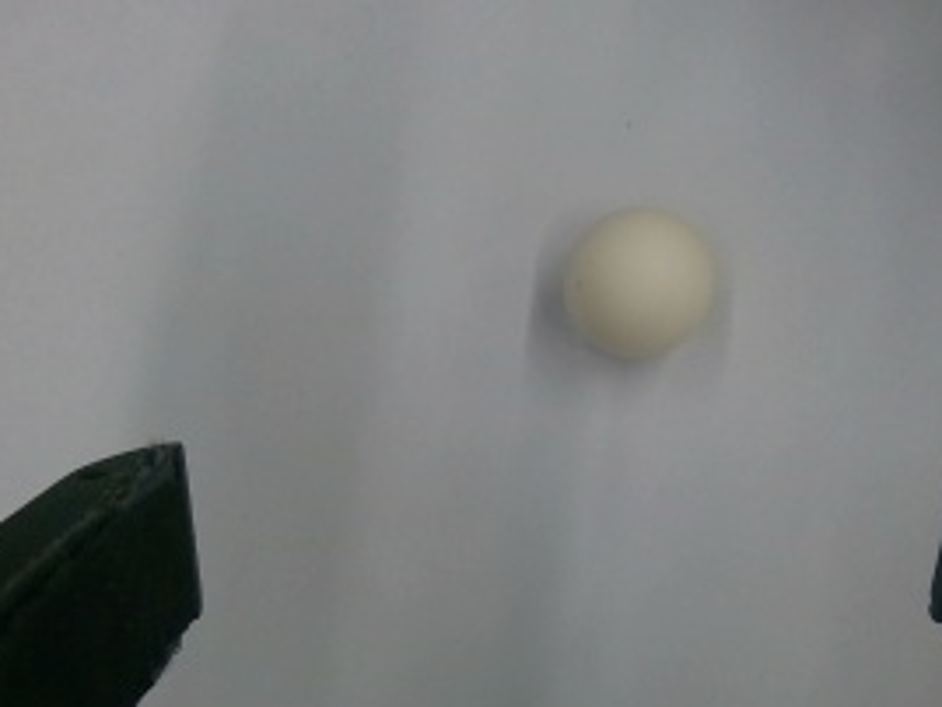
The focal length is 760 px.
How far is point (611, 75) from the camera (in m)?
0.239
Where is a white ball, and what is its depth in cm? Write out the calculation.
Pixel: (639, 271)
Edges: (585, 336), (692, 230)
Span in the image = sqrt((692 - 585)^2 + (336 - 230)^2) = 151 px
Physical span: about 3.8 cm
Distance from the camera = focal length * physical span / span in the image = 760 * 3.8 / 151 = 19.1 cm
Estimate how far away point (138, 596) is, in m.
0.078
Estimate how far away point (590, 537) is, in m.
0.222
